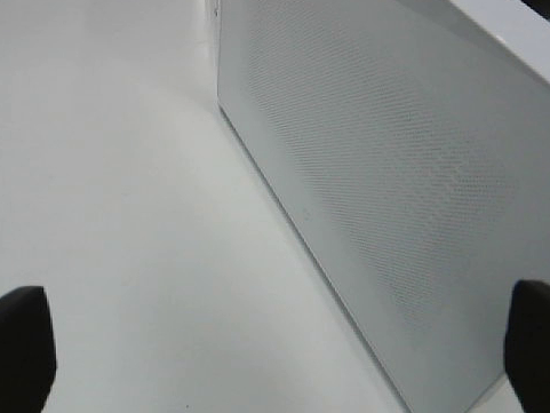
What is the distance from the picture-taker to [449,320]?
0.291 meters

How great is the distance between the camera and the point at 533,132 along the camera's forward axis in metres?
0.207

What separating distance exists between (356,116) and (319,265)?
0.495 feet

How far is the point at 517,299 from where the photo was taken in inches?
4.62

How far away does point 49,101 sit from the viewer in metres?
0.524

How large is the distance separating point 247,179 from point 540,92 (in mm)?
306

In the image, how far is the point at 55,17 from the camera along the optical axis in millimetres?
607

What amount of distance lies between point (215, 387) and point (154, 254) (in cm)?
11.1

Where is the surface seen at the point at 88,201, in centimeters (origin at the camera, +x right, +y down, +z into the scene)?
(-14.8, -0.4, 45.2)

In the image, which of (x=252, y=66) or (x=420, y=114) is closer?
(x=420, y=114)

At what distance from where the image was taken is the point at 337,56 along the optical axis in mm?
314

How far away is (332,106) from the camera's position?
1.103 feet

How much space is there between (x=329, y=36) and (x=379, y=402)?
0.230 metres

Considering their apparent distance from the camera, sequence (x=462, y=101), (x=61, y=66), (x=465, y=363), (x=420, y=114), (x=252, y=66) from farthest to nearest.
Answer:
(x=61, y=66), (x=252, y=66), (x=465, y=363), (x=420, y=114), (x=462, y=101)

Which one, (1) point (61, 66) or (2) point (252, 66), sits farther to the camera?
(1) point (61, 66)

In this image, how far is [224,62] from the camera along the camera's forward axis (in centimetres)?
48.6

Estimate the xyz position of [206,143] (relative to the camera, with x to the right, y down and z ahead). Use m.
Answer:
(-0.062, -0.057, 0.505)

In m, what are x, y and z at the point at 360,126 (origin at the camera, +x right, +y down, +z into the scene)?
(0.048, -0.045, 0.314)

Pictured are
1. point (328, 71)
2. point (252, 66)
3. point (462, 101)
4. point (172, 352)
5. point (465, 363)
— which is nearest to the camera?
point (462, 101)

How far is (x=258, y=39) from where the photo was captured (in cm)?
40.5

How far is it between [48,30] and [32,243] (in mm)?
278

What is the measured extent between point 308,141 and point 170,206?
13.7cm
